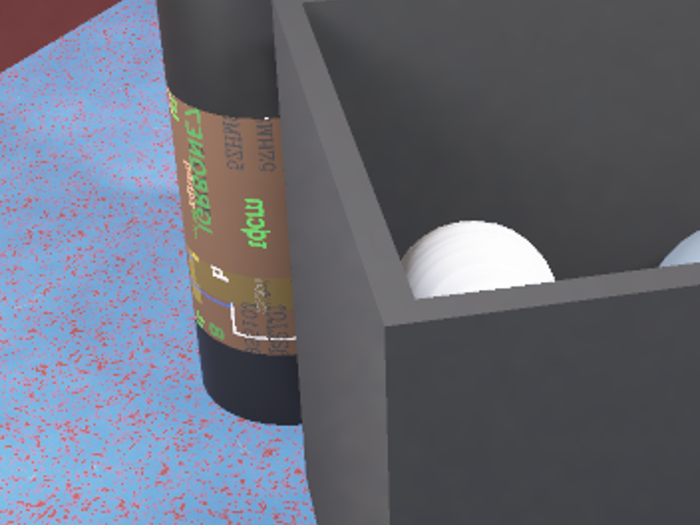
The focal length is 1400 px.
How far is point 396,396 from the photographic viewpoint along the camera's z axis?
33.2 cm

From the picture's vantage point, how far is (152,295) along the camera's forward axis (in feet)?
2.389

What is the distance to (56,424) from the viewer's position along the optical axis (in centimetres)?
64.2

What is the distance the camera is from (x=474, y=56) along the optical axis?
50.2cm

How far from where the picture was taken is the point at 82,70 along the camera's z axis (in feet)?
3.147

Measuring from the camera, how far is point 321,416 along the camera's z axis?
501 mm

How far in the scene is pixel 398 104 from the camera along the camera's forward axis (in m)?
0.507

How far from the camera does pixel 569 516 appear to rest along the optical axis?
1.193ft
